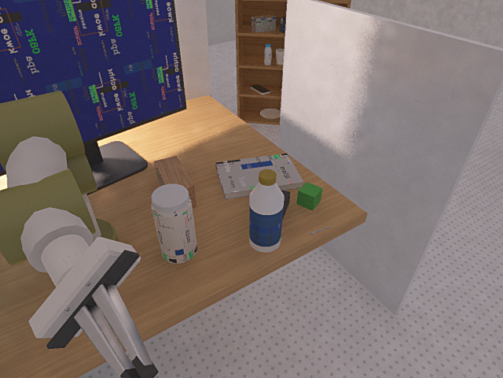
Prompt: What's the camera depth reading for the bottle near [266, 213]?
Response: Around 60.9 centimetres.

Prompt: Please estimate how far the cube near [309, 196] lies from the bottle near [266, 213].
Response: It's about 16.9 centimetres.

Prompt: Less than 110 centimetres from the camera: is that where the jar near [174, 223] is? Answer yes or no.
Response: Yes.

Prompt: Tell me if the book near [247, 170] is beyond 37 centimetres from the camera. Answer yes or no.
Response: Yes.

